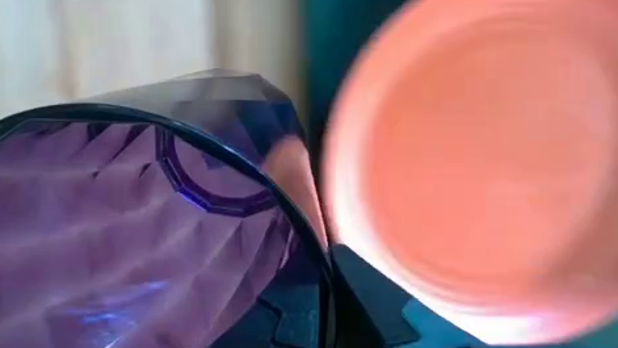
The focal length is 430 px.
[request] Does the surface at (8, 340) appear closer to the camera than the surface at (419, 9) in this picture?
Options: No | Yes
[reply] Yes
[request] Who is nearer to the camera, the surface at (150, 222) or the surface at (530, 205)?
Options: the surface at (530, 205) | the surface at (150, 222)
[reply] the surface at (150, 222)
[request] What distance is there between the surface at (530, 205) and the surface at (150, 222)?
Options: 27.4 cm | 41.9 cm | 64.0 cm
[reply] 27.4 cm
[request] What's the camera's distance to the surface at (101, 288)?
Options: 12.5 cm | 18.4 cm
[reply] 12.5 cm
